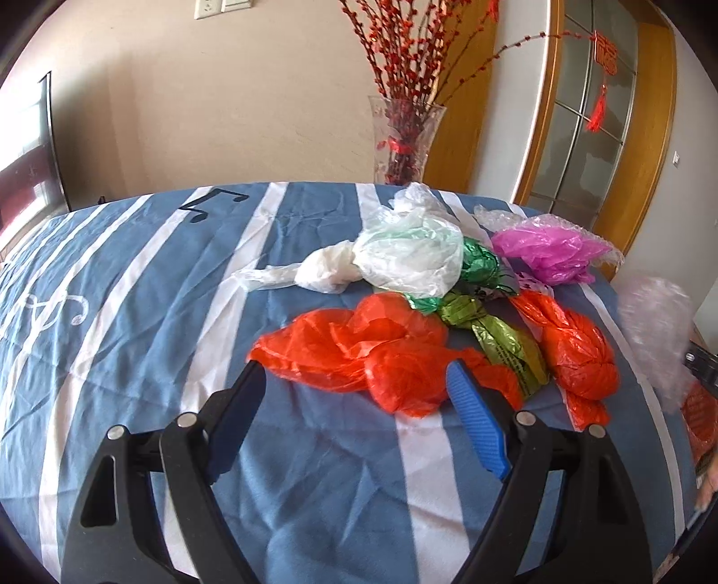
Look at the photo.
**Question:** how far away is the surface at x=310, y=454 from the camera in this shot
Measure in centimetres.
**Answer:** It's 12.7 cm away.

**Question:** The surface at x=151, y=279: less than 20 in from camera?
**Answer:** yes

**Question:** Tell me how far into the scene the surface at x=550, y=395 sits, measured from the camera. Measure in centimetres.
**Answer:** Roughly 15.6 cm from the viewpoint.

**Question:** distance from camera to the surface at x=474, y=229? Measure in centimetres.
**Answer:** That's 32.6 cm.

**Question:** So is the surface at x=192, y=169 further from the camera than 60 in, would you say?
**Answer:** no

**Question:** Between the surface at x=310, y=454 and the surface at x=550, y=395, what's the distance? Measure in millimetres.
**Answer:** The distance is about 169 mm.

